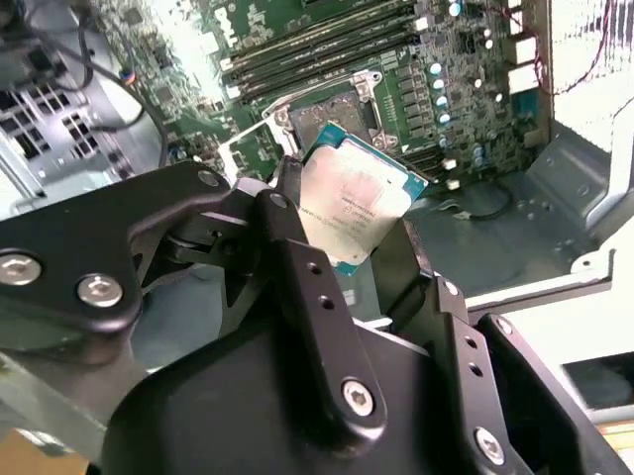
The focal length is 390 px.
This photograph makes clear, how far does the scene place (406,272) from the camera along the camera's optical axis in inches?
5.42

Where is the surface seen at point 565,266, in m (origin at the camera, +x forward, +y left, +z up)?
(0.233, -0.150, -0.019)

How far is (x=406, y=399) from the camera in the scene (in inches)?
3.09

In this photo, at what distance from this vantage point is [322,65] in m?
0.308

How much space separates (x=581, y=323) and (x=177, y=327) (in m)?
0.299

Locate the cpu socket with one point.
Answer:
(337, 118)

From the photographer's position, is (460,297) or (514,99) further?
(514,99)

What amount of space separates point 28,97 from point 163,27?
0.380 feet

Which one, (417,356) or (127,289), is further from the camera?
(417,356)

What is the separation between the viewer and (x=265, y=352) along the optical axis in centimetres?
7.3

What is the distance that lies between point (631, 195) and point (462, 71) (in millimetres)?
155

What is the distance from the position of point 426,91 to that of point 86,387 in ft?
1.045

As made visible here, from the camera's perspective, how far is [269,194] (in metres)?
0.116

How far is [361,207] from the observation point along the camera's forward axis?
154 millimetres

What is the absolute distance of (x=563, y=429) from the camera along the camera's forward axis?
0.087 meters

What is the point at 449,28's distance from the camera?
292 millimetres

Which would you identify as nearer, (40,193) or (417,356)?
(417,356)

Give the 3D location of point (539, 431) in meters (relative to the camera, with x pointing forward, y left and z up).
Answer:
(0.091, -0.053, -0.047)
